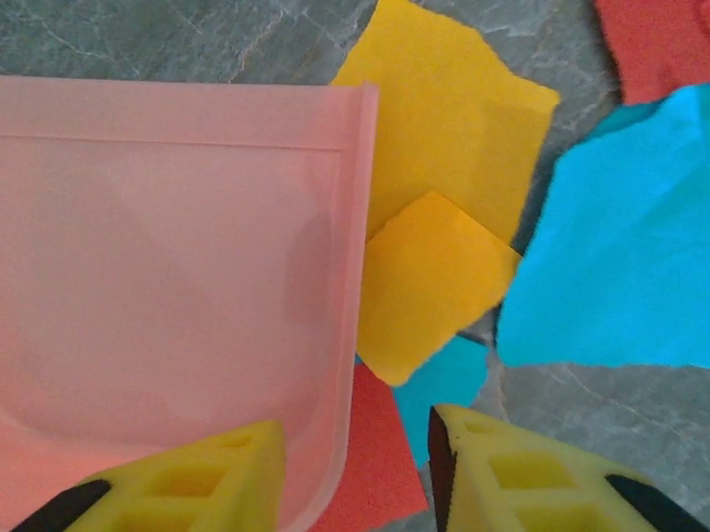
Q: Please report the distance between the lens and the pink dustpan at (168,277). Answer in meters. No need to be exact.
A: 0.13m
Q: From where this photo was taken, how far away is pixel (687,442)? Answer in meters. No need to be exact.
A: 0.13m
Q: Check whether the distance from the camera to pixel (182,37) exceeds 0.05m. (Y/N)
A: Y
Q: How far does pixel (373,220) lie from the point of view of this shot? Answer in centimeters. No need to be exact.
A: 12cm
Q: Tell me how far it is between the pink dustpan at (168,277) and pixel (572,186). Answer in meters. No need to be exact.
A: 0.12m
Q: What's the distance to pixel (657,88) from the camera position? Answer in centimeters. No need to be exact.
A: 11cm
